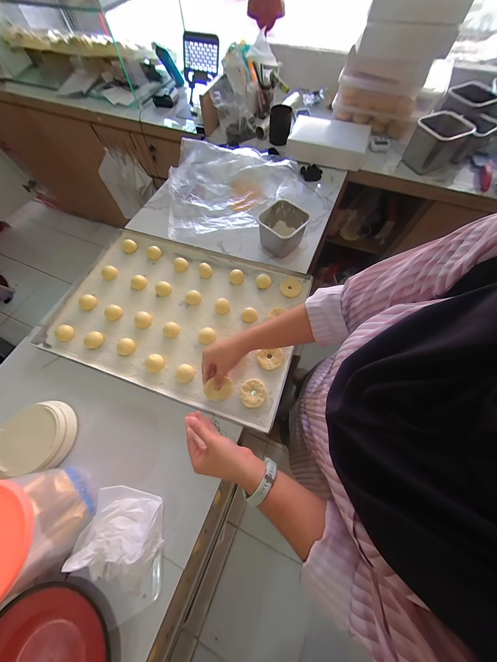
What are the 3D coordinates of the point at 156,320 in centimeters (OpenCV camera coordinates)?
(-24.1, -2.8, 54.7)

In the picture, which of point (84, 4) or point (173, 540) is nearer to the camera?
point (173, 540)

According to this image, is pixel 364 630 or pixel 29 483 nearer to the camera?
pixel 364 630

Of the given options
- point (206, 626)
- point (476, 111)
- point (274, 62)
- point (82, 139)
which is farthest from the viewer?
point (82, 139)

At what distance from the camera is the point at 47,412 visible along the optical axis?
42.8 cm

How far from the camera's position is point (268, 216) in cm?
58.8

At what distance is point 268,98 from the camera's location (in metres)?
0.874

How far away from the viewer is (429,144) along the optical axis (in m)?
0.650

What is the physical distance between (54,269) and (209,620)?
229.5cm

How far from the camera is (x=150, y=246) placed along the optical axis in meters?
0.632

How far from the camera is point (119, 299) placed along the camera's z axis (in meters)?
0.571

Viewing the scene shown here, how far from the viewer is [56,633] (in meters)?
0.324

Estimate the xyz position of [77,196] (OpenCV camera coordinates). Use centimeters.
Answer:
(-128.8, -101.2, 157.6)

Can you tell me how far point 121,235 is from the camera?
65.0cm

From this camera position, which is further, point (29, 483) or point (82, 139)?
point (82, 139)

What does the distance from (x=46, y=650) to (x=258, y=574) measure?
3.721ft

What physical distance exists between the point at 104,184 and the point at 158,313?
4.650ft

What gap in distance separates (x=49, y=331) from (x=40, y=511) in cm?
39.2

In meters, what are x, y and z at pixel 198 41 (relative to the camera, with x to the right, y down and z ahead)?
(-0.214, -1.245, 0.900)

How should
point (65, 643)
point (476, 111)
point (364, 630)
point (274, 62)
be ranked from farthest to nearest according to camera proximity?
point (274, 62) > point (476, 111) > point (65, 643) > point (364, 630)

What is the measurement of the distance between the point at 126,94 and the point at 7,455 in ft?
5.049

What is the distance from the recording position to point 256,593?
102.0 cm

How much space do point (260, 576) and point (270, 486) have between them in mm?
1296
